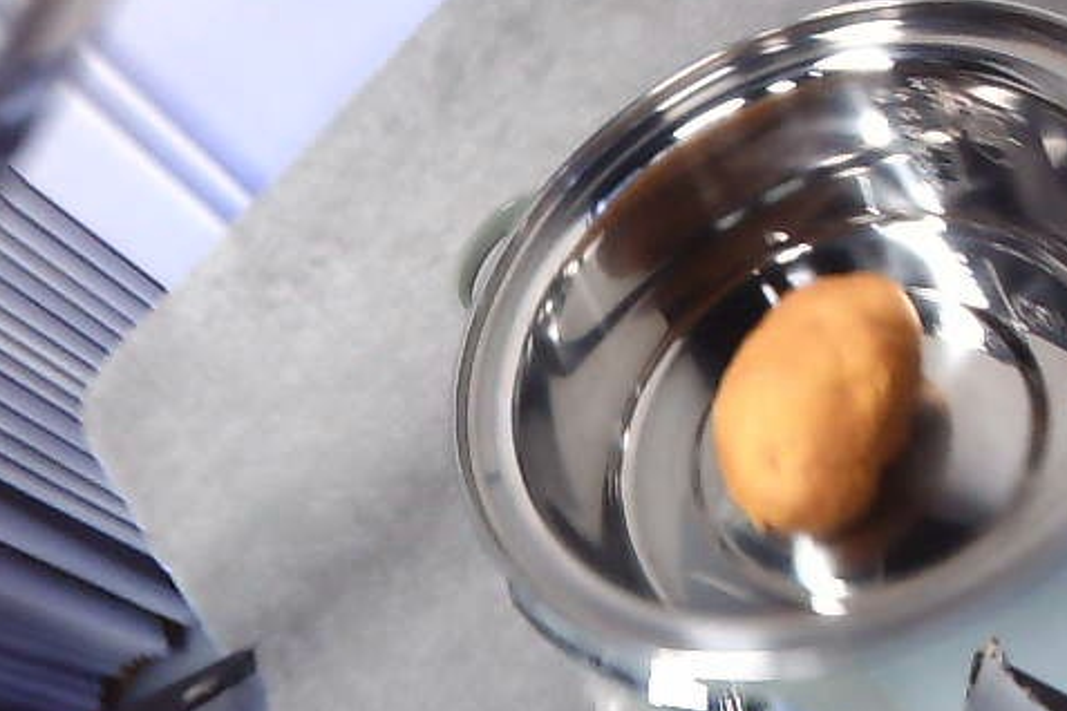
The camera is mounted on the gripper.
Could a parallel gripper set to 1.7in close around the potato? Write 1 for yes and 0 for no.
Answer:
0
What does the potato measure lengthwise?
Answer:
4in
